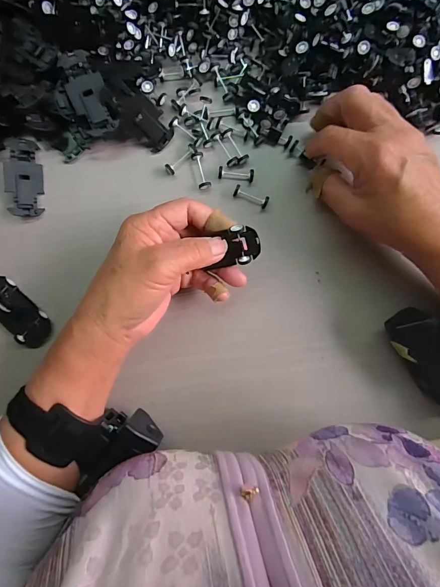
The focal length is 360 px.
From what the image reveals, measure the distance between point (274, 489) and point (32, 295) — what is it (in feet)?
0.753

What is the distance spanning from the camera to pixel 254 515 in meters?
0.200

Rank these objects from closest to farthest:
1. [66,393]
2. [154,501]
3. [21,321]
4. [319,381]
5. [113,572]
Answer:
[113,572]
[154,501]
[66,393]
[21,321]
[319,381]

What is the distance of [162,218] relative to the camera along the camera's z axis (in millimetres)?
255

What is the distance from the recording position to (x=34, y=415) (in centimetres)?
24.0

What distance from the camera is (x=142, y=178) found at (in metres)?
0.305

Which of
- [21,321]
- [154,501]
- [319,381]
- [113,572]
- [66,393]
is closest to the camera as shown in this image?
[113,572]

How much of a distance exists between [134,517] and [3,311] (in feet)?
0.614

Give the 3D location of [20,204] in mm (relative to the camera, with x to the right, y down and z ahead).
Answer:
(-165, -74, 283)

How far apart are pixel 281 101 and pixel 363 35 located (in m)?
0.078

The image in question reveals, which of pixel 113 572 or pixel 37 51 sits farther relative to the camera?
pixel 37 51

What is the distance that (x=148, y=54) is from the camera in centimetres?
29.0

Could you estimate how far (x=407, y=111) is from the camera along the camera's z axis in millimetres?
311

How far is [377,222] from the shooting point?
0.261 m

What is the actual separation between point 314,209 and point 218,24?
0.572 ft

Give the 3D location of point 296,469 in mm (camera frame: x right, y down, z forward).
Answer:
(44, 102, 225)

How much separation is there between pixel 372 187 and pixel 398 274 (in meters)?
0.090

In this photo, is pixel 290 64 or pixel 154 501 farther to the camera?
pixel 290 64

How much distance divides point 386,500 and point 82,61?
1.143 ft

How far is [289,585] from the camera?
168 mm

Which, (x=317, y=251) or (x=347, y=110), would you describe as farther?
(x=317, y=251)

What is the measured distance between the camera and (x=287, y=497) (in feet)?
0.680

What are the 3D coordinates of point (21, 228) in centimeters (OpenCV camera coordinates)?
(-17.0, -5.6, 29.5)
